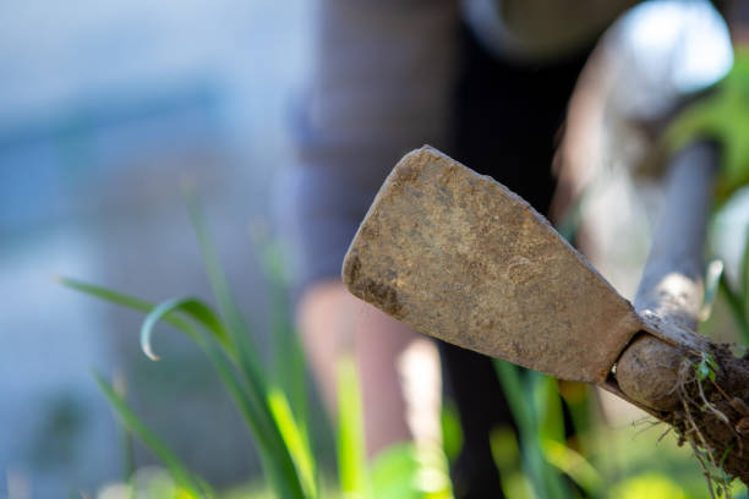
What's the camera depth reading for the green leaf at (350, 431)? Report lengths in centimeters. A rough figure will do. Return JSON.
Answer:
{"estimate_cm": 91}
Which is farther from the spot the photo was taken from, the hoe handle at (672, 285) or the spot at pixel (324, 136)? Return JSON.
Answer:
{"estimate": "spot at pixel (324, 136)"}
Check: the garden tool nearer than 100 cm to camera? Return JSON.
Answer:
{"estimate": true}
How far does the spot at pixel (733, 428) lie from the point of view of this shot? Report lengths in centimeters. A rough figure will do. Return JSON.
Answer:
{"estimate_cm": 65}
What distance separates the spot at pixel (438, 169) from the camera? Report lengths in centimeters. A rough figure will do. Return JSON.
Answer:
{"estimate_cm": 62}
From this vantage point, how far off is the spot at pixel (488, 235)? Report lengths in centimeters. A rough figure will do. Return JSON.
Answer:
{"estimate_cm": 63}
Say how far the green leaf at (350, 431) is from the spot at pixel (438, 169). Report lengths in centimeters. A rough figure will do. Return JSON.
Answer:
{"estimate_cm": 35}
